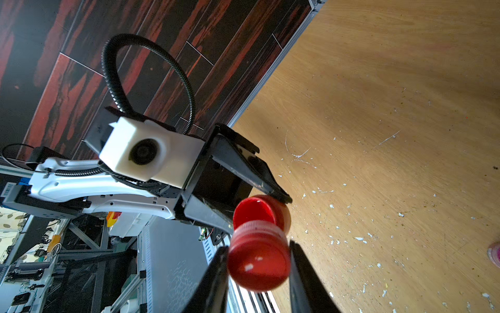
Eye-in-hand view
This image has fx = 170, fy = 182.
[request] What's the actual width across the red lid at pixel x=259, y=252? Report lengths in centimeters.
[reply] 3 cm
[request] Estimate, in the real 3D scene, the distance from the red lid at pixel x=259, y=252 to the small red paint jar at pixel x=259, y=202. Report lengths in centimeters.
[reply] 4 cm
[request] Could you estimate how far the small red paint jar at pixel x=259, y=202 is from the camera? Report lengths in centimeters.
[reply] 12 cm
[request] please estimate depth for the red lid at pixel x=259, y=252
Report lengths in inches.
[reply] 3 in
